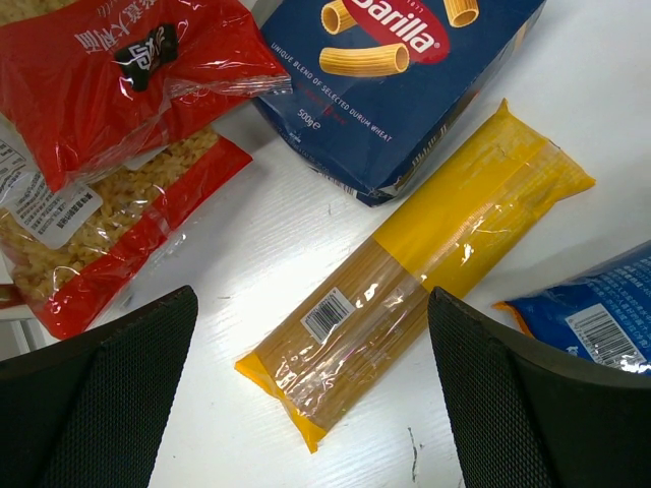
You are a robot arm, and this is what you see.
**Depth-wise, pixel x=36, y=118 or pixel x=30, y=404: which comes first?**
Pixel x=30, y=404.

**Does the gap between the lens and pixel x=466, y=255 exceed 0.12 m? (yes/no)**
Yes.

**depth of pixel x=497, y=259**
0.295 m.

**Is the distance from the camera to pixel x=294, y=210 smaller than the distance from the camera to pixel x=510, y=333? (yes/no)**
No.

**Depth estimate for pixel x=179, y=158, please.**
0.271 m.

